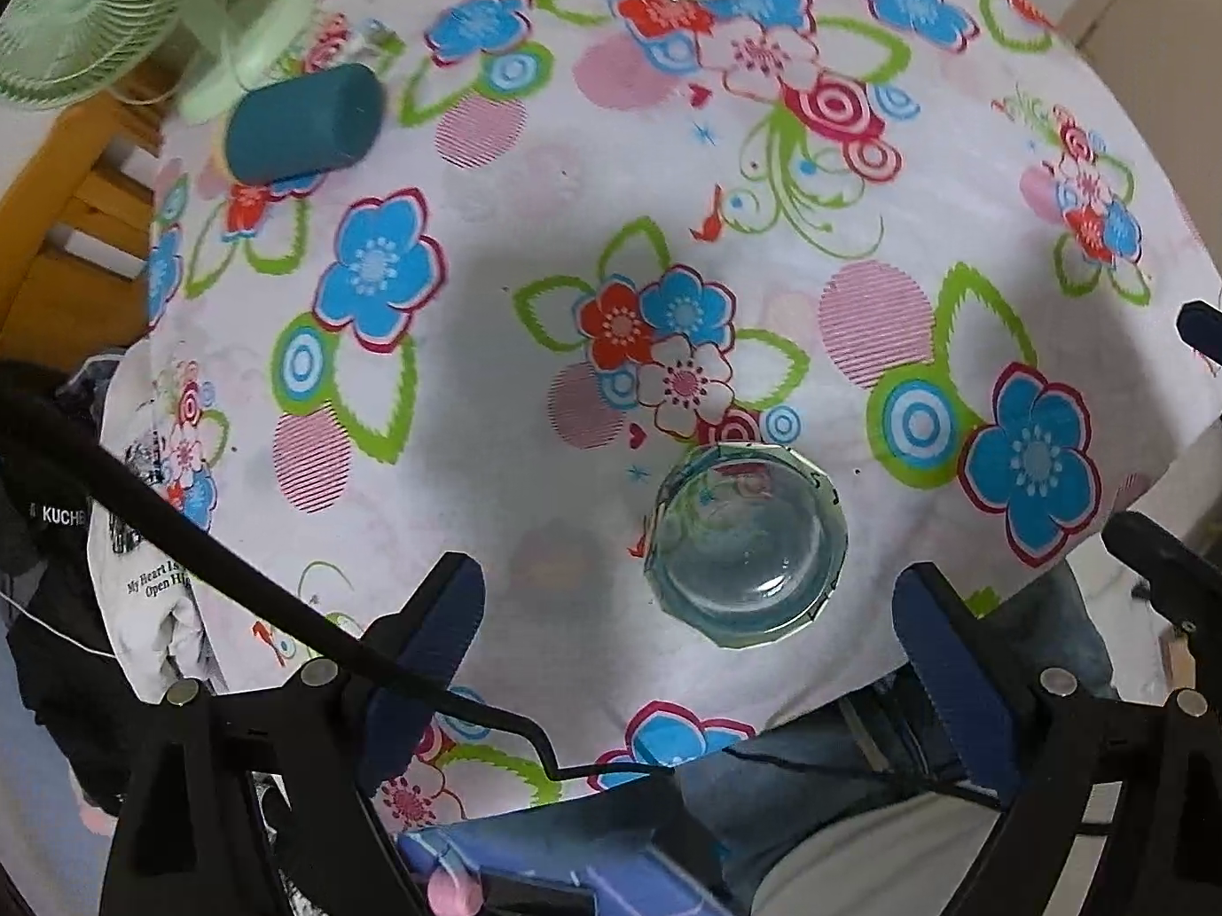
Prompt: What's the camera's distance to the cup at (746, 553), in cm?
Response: Close to 15.8 cm.

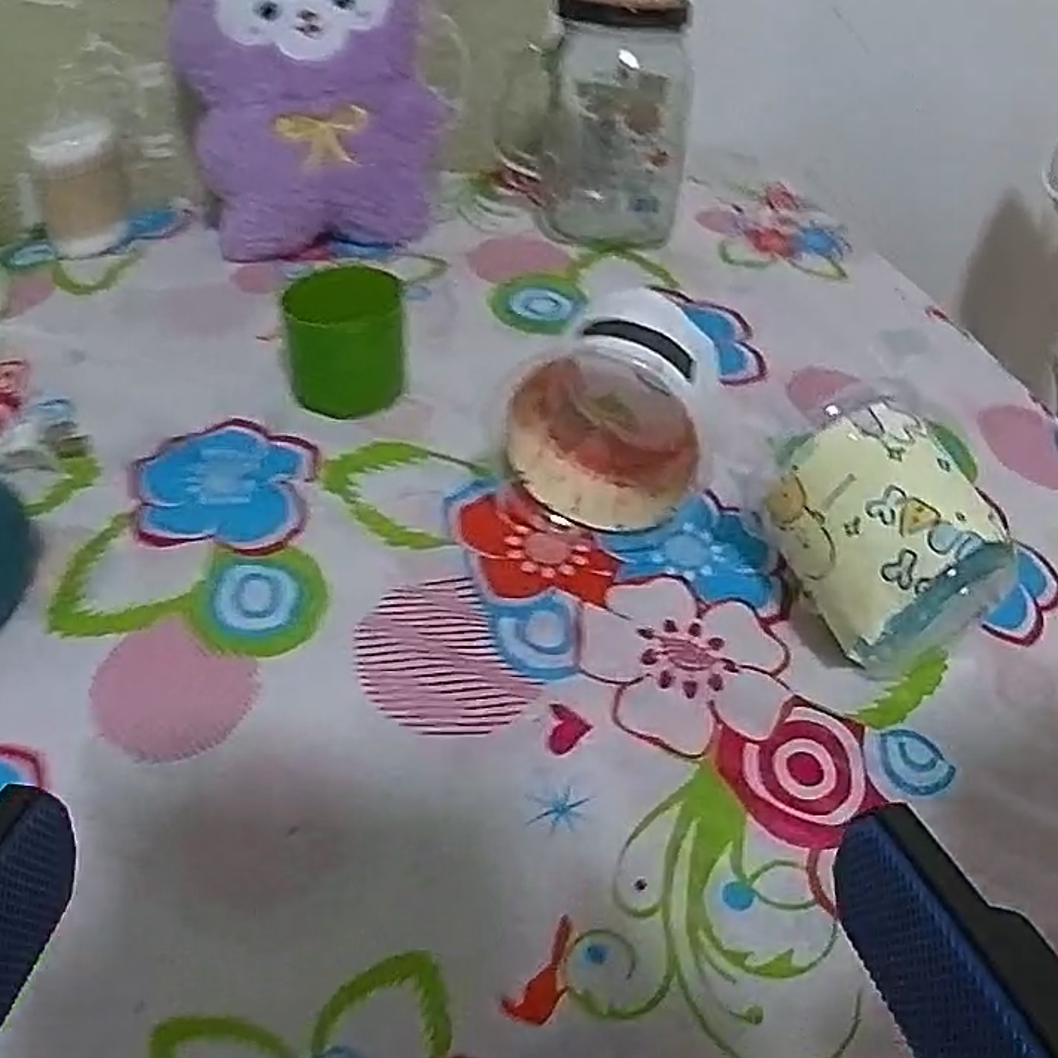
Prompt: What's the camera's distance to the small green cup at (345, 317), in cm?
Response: Close to 38.3 cm.

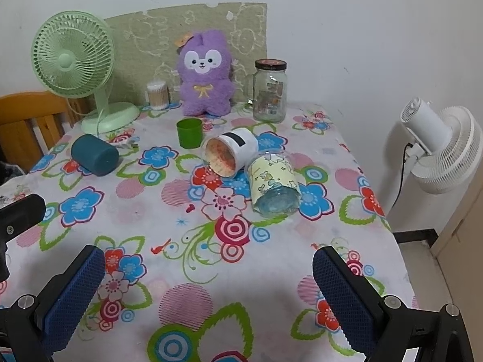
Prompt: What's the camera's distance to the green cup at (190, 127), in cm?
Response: Close to 51.4 cm.

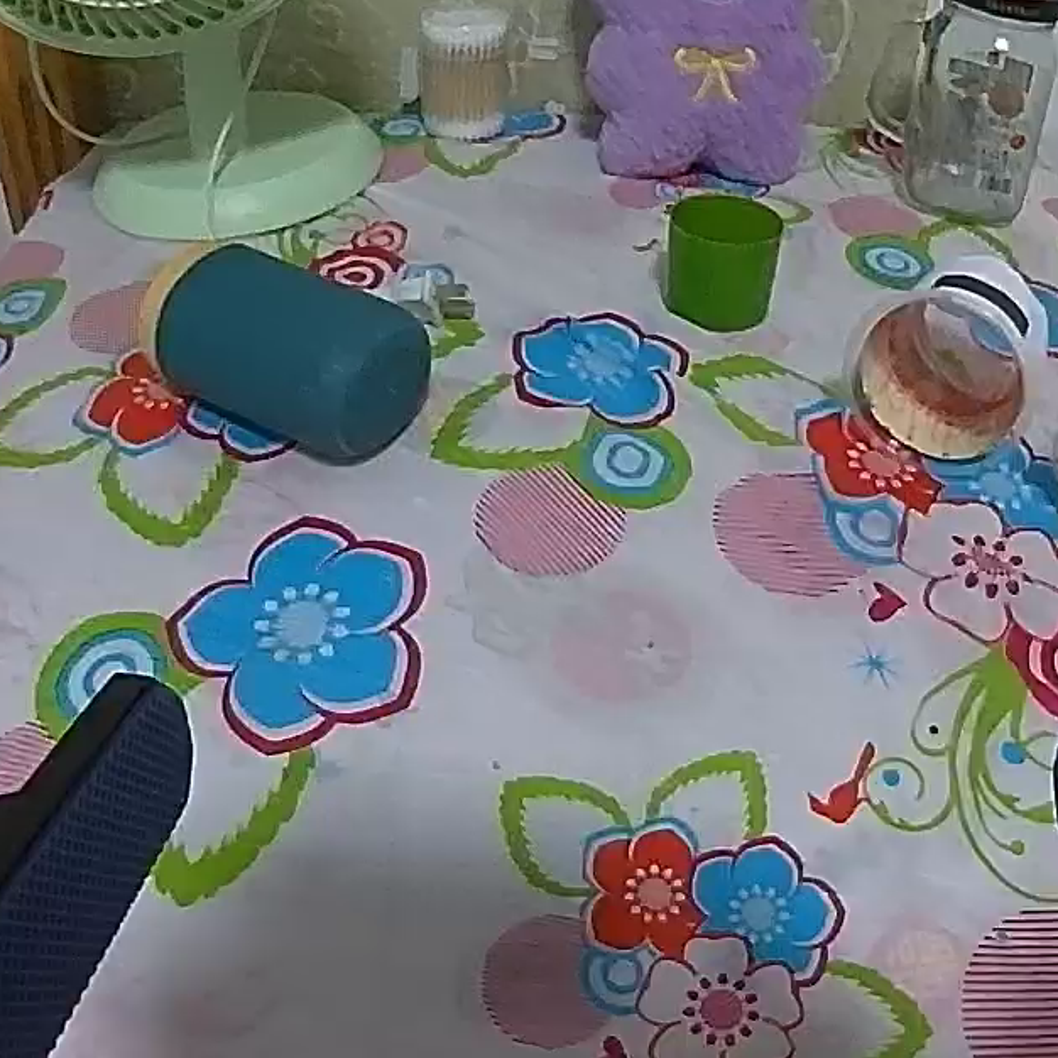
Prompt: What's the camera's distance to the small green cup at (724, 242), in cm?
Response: Close to 49.2 cm.

